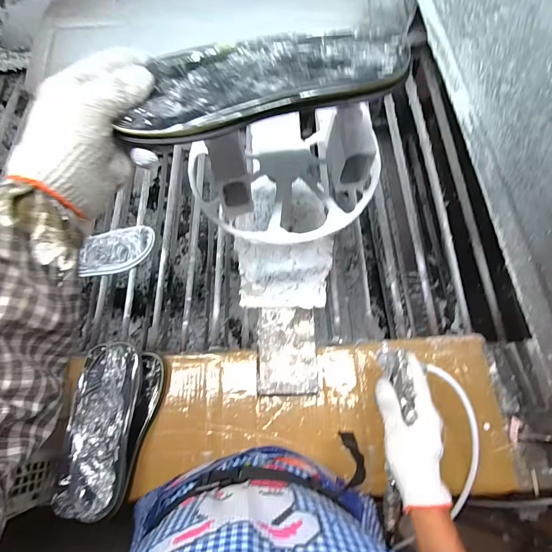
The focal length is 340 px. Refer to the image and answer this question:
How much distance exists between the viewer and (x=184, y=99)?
29.6 cm

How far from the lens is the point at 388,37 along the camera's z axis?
0.990ft

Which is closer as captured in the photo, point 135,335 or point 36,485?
point 36,485

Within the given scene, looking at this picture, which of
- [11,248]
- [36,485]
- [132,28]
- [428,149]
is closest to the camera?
[11,248]

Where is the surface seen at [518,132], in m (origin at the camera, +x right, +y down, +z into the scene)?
(0.398, -0.236, 0.555)

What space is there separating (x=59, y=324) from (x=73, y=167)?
5.05 inches

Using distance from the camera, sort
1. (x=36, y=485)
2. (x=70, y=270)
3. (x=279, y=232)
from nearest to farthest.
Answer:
(x=70, y=270), (x=279, y=232), (x=36, y=485)

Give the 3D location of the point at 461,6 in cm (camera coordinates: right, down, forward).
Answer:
(37.9, -55.0, 69.0)

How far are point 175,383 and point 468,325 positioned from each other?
1.930 feet

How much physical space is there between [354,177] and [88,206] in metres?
0.340

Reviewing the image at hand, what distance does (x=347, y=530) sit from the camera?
0.992 ft

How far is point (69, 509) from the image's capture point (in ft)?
1.708

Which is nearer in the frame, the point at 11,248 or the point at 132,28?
the point at 11,248

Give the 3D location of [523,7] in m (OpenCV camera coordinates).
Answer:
(0.391, -0.424, 0.533)

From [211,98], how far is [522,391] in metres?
0.671

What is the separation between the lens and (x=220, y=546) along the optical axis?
0.269 meters

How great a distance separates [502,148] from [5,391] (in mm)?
760

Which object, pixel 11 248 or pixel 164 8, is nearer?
pixel 11 248

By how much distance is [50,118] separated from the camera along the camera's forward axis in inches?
10.16

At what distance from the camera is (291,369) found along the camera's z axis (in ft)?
1.996

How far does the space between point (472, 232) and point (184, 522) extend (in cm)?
77.8

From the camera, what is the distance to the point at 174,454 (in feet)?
1.931

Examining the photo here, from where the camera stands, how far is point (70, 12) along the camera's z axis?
3.492ft
